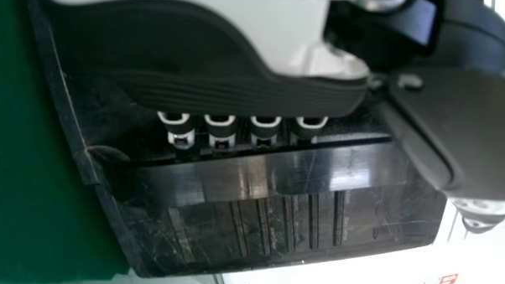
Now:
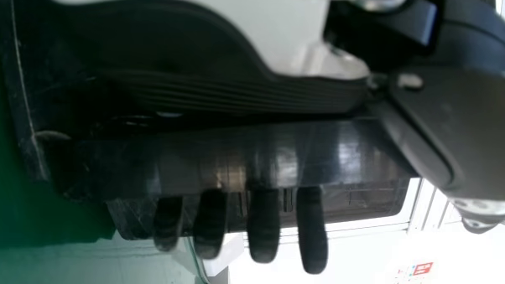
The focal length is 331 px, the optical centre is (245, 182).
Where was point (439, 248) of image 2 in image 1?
[464, 259]
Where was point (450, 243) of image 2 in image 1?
[476, 254]
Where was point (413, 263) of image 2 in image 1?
[439, 275]
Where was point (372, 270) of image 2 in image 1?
[397, 283]
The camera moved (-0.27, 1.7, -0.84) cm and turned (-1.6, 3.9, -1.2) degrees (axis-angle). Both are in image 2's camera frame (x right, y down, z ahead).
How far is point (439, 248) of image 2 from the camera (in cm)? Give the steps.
Same point in image 1: (464, 259)
Lens distortion: too large to triangulate
Depth: about 83.5 cm
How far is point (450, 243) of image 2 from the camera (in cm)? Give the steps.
Same point in image 1: (476, 254)
Lens distortion: too large to triangulate
Depth: about 82.7 cm
